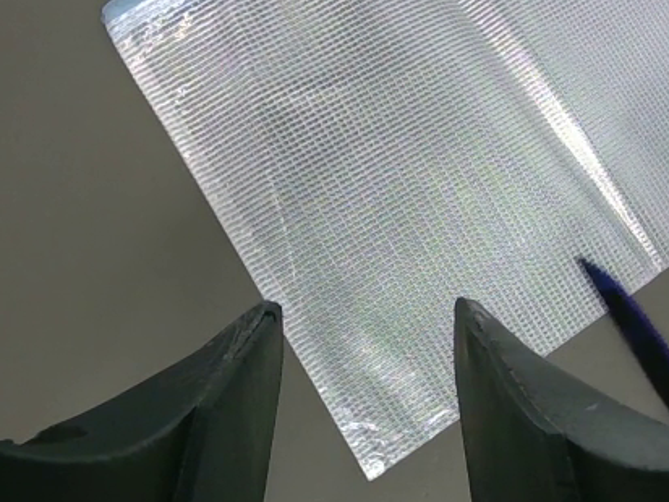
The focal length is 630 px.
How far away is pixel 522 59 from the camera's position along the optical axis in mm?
318

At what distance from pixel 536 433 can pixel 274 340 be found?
0.073m

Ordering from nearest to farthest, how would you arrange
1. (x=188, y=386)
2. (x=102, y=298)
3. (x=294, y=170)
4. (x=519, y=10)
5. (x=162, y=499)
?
(x=162, y=499)
(x=188, y=386)
(x=102, y=298)
(x=294, y=170)
(x=519, y=10)

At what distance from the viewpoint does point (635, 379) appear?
308mm

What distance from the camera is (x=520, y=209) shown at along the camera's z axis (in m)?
0.307

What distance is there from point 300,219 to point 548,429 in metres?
0.219

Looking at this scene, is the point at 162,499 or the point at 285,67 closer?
the point at 162,499

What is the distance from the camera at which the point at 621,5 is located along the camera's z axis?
333 mm

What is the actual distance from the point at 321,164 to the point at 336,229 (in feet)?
0.101

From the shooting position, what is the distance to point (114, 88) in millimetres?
282

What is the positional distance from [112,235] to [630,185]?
254mm

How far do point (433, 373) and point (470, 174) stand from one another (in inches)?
3.81

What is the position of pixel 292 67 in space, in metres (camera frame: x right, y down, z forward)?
(-0.019, -0.086, 0.295)

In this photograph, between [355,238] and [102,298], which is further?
[355,238]

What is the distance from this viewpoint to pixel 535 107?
12.42 inches

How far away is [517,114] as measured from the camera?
31.3 centimetres

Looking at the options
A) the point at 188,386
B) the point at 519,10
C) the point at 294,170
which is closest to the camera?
the point at 188,386

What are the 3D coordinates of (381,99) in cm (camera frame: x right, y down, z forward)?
(2.3, -7.3, 30.1)

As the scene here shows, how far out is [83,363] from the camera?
0.265 meters

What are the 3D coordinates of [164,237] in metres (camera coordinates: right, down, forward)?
(-0.073, -0.006, 0.277)

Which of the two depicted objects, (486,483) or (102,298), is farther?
(102,298)

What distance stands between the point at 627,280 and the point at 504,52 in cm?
13.2

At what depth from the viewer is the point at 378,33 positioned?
30.5 centimetres
